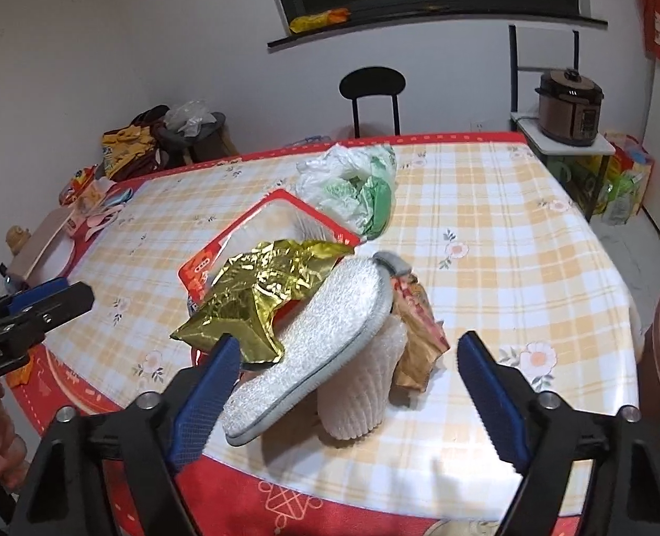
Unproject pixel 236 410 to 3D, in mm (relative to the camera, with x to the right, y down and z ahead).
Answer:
(-57, 87, 176)

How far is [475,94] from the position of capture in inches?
46.85

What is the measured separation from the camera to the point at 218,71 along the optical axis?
124.7 centimetres

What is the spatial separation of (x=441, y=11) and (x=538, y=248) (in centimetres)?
118.7

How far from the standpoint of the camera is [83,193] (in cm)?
84.4

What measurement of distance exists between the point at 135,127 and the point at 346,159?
1244 mm

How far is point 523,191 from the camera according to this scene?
0.415 metres

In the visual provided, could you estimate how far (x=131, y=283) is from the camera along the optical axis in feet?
1.772

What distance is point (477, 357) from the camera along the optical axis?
0.094m

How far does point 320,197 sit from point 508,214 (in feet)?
0.864

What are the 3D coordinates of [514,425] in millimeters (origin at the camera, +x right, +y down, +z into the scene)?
(47, 42, 66)

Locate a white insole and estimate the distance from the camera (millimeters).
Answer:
[313, 361], 171 millimeters

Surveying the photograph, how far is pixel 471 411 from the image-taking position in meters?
0.256

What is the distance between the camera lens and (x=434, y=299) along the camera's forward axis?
1.152ft

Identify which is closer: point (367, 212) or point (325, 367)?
point (325, 367)

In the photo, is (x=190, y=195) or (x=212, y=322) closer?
(x=212, y=322)

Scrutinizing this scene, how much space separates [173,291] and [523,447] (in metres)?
0.525

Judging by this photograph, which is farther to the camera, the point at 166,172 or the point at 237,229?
the point at 166,172
